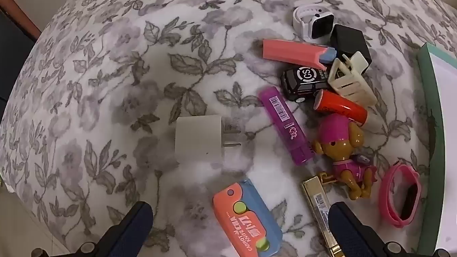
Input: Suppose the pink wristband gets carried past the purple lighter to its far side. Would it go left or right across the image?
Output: left
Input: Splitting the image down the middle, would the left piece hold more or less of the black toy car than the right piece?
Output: less
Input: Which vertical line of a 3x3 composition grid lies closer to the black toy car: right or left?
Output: right
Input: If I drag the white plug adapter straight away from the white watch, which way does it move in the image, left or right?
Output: left
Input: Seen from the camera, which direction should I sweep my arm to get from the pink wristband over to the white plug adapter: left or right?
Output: left
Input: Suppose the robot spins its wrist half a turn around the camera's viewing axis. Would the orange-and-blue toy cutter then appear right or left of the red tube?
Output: right
